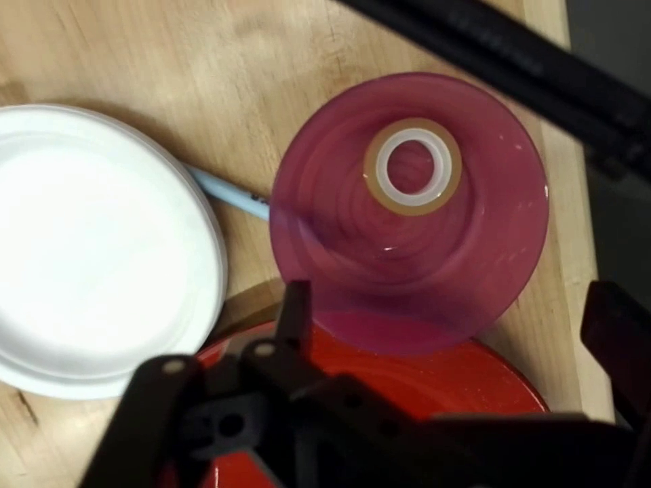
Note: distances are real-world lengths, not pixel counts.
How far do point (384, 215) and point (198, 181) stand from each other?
0.096m

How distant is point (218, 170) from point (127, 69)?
2.47 inches

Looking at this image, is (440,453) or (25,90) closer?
(440,453)

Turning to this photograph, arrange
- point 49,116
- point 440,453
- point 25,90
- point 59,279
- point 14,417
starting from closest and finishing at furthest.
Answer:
point 440,453
point 49,116
point 25,90
point 59,279
point 14,417

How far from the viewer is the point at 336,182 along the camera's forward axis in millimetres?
248

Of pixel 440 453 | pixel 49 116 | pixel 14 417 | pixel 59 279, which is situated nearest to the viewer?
pixel 440 453

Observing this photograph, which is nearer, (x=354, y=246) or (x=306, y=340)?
(x=306, y=340)

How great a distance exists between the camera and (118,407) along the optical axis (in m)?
0.097

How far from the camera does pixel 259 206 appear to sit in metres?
0.259

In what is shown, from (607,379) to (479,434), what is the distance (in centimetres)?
25.2

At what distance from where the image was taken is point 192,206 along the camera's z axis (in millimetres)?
245

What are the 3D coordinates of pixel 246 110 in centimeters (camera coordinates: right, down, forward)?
(-3.9, -6.6, 25.0)

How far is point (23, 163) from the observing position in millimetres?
250

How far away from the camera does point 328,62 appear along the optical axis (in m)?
0.239

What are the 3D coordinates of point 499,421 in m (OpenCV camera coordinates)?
(0.033, 0.034, 0.092)

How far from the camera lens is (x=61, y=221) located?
0.262m

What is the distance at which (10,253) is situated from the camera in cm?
26.8

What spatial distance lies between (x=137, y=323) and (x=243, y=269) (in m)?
0.063

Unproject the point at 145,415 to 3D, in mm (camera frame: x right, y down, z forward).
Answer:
(-33, 31, 93)

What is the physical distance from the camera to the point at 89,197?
0.842ft

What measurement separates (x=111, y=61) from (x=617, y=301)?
0.783 ft

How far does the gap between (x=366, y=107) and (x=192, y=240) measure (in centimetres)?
10.8
